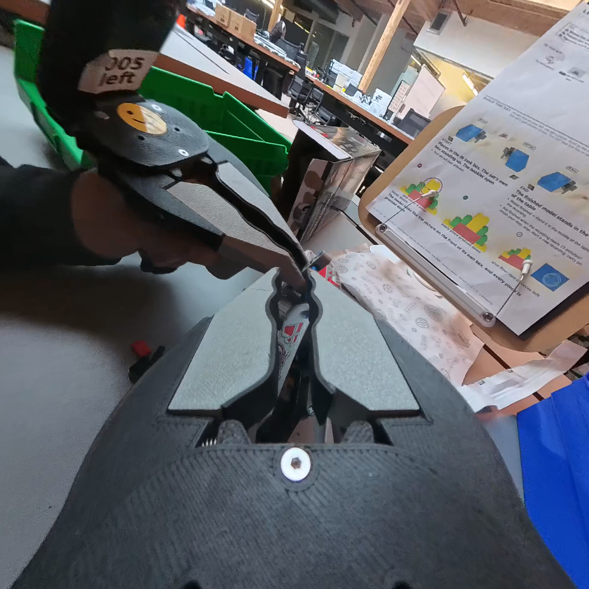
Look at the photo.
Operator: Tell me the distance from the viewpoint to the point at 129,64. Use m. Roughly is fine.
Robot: About 0.13 m.
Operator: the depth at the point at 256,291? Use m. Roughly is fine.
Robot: About 0.11 m.
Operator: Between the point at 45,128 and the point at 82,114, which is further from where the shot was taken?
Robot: The point at 45,128.
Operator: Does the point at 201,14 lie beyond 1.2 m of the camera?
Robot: Yep.
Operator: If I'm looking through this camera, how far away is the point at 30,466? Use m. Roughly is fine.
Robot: About 0.13 m.
